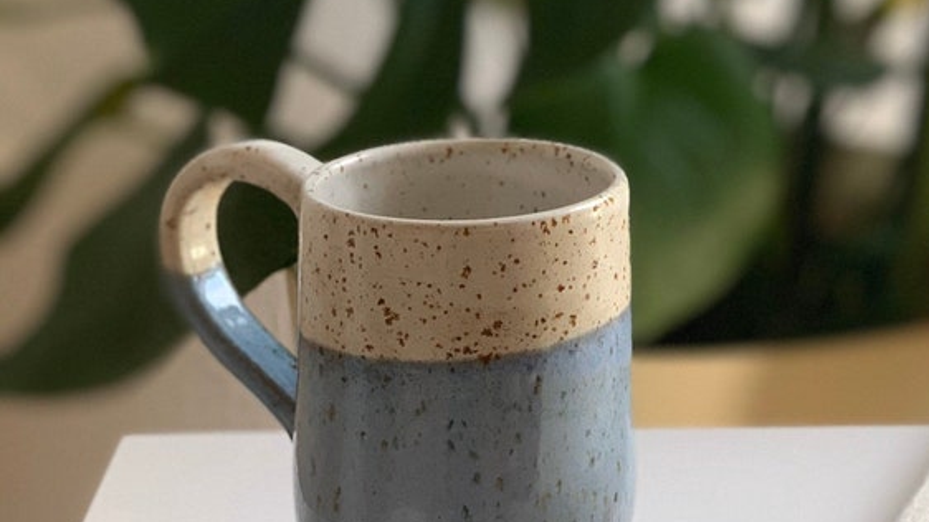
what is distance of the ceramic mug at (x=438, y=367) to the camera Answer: 62.1 cm
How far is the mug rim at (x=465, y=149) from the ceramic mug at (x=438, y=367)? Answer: 7.6 cm
